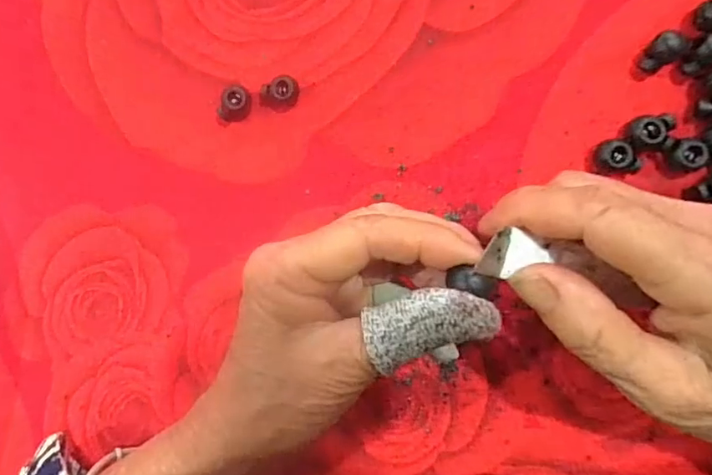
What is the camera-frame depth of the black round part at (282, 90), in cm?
25.3
